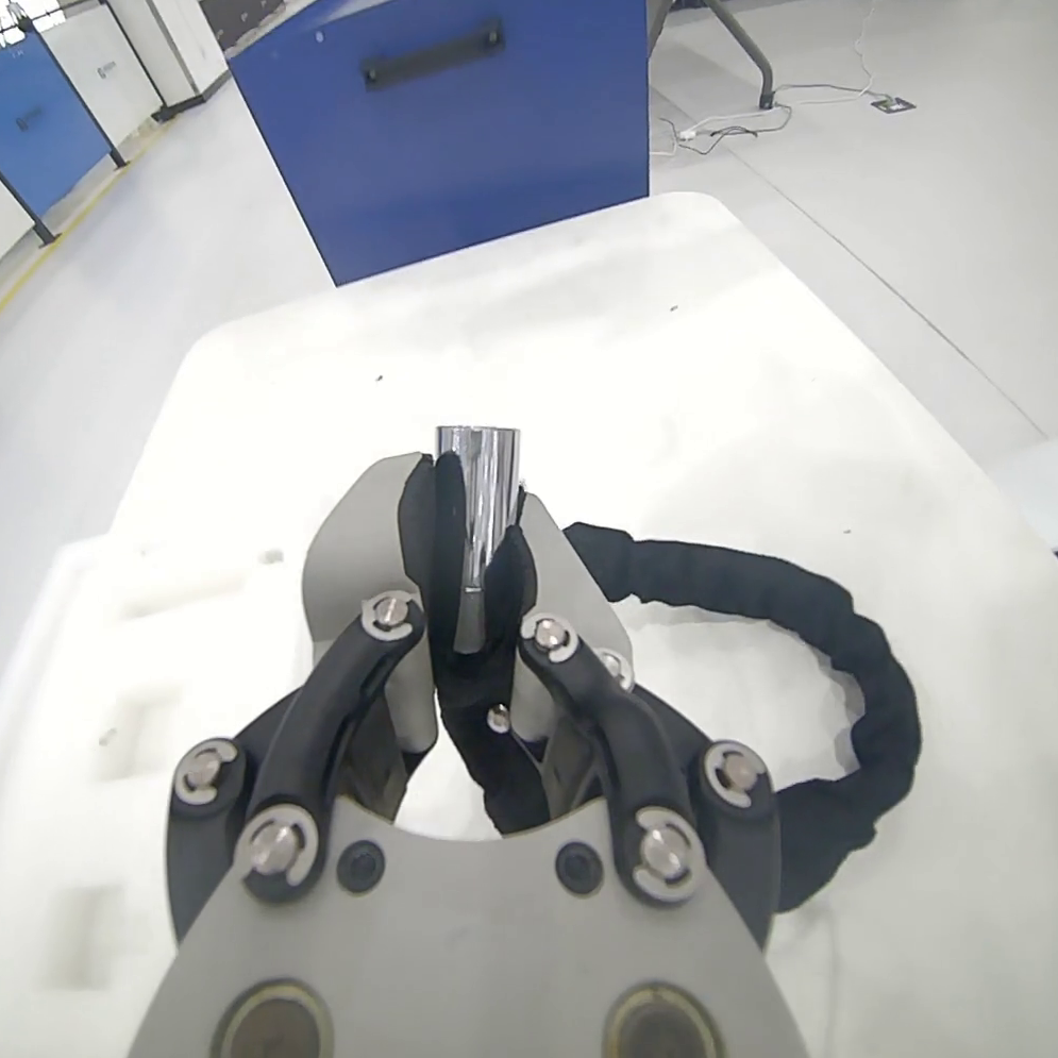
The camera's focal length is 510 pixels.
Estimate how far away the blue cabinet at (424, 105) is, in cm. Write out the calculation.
Real size ≈ 39.8 cm
Endpoints: (270, 150), (645, 41)
Size in the image = √((645 − 270)² + (150 − 41)²) = 391 px
Distance from the camera = focal length × real size ÷ size in the image = 510 × 39.8 ÷ 391 = 51.9 cm
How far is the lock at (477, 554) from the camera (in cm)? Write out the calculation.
Real size ≈ 4.9 cm
Endpoints: (477, 426), (477, 651)
Size in the image = 651 − 426 = 225 px
Distance from the camera = focal length × real size ÷ size in the image = 510 × 4.9 ÷ 225 = 11.1 cm
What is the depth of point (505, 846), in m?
0.061
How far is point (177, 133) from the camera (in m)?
4.353
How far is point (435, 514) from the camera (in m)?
0.113
